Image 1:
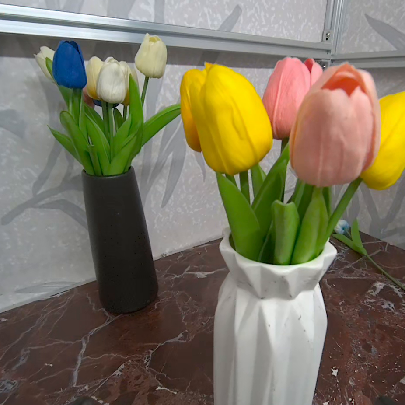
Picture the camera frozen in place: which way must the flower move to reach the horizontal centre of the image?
left

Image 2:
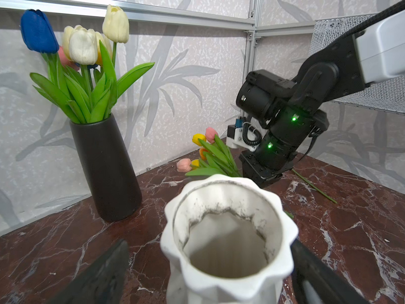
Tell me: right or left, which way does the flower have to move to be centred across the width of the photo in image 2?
right

